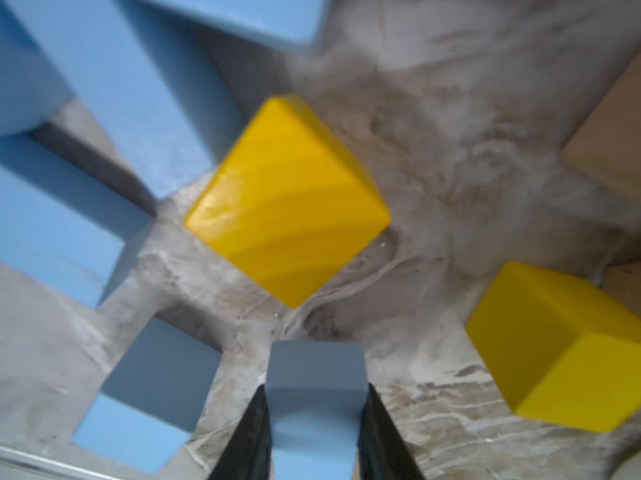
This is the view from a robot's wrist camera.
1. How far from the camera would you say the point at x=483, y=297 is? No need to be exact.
10 cm
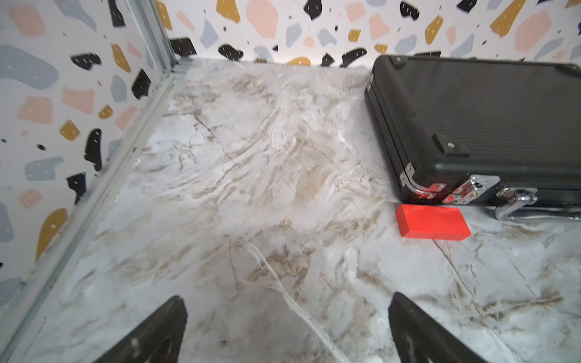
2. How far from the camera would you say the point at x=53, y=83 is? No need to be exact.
24 cm
